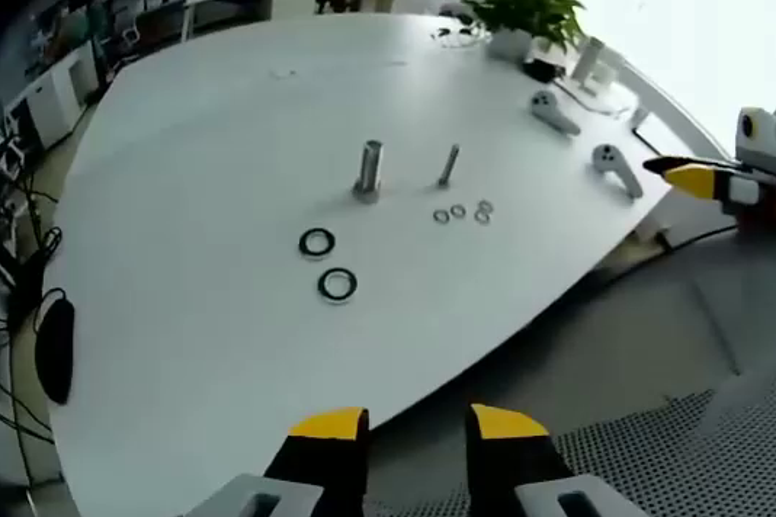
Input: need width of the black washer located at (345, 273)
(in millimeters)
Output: 32 millimeters.
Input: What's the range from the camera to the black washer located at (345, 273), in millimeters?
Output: 276 millimeters.
